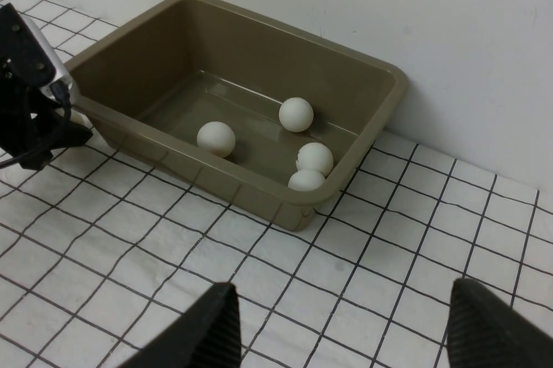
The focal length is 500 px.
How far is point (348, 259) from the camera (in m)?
0.478
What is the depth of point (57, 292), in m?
0.426
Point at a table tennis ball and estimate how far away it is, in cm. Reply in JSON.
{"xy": [295, 108], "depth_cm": 56.6}
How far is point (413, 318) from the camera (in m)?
0.444
